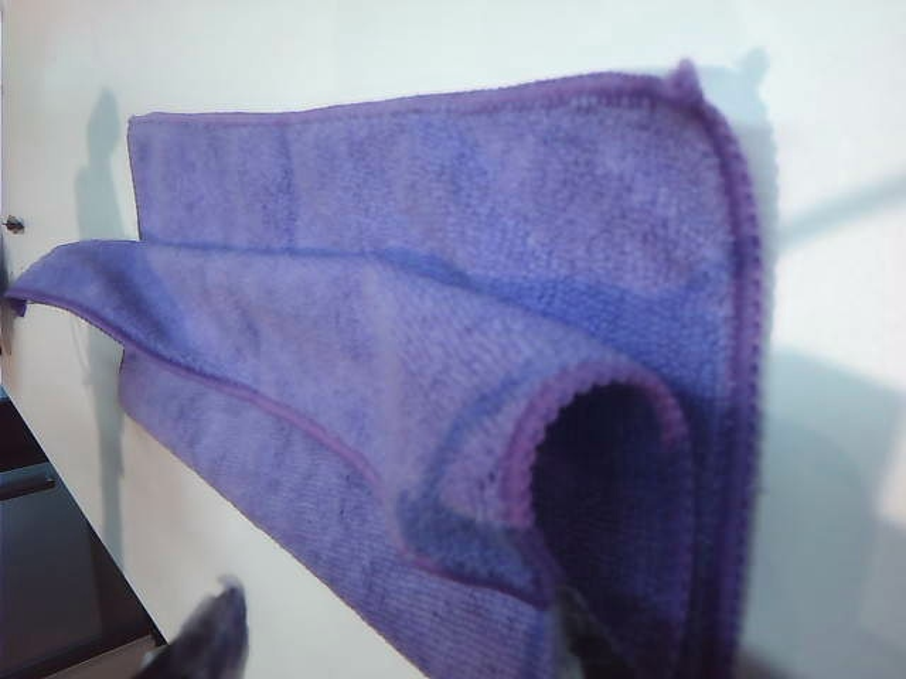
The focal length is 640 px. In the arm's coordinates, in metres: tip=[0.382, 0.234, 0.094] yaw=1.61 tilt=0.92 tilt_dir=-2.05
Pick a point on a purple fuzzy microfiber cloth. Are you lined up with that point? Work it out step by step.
Purple fuzzy microfiber cloth: pixel (442, 328)
Where the gripper would land, going straight down: (592, 511)
Error right in the picture ≈ -0.030 m
Error up in the picture ≈ 0.033 m
Picture right, in the arm's axes = (cos(yaw), sin(yaw)) = (cos(1.61), sin(1.61)) = (-0.039, 0.999)
Picture up, in the arm's axes = (-sin(yaw), cos(yaw)) = (-0.999, -0.039)
Move = error right * picture right + error up * picture up = -0.030 * (-0.039, 0.999) + 0.033 * (-0.999, -0.039) = (-0.032, -0.031) m
Target = tip + move = (0.382, 0.234) + (-0.032, -0.031) = (0.350, 0.203) m
Distance to move = sqrt((-0.032)^2 + (-0.031)^2) = 0.045 m
Lined up (within 0.02 m)? 0.045 >= 0.02, so no
